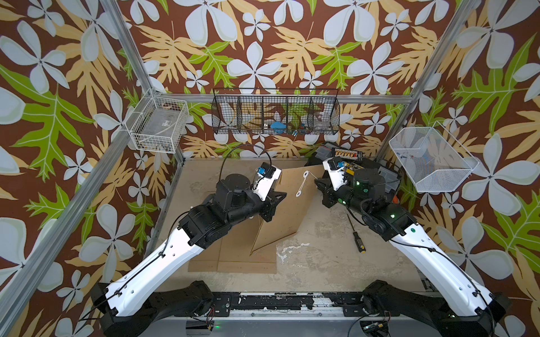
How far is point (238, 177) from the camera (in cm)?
46.3
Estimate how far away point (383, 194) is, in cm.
50.2
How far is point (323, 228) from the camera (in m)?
0.952
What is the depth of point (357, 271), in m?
0.837
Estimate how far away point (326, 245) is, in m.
0.903
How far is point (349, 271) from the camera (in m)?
0.835
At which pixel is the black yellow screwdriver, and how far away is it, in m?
(360, 244), 0.882 m
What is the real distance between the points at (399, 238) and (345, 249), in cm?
47.0
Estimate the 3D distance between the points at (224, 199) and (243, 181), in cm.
6.0
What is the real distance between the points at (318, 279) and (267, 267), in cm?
20.5
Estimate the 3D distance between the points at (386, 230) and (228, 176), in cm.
38.2
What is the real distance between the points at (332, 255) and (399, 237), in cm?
46.5
